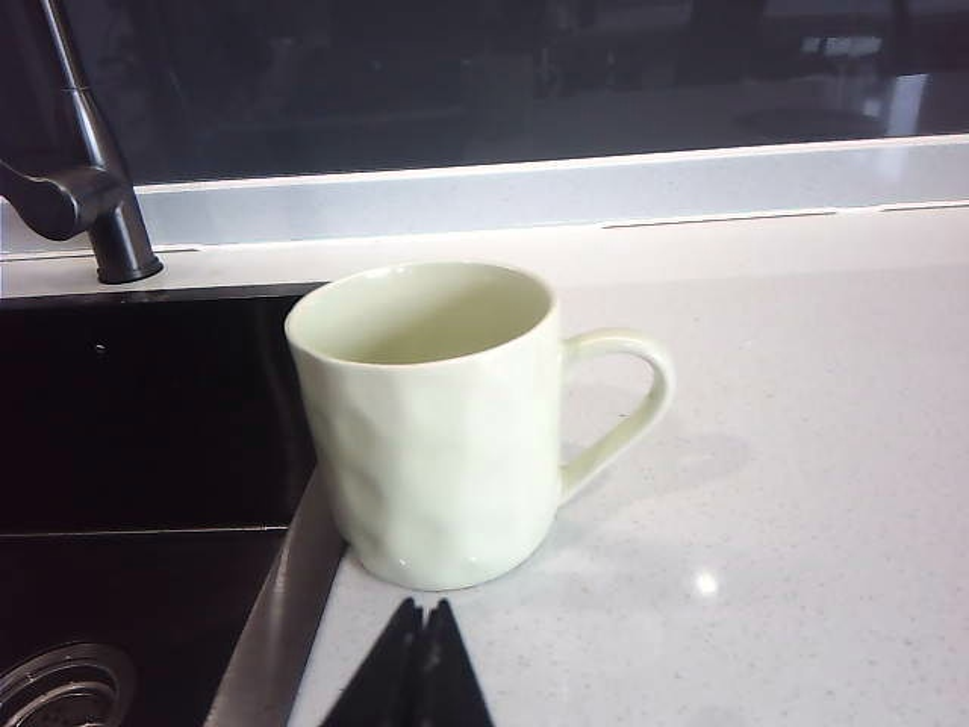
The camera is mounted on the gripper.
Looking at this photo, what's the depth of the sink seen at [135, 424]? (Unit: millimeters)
513 mm
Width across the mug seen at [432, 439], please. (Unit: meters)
0.122 m
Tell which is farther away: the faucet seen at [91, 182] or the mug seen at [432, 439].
the faucet
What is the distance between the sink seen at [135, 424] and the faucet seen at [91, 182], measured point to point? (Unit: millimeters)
178 mm
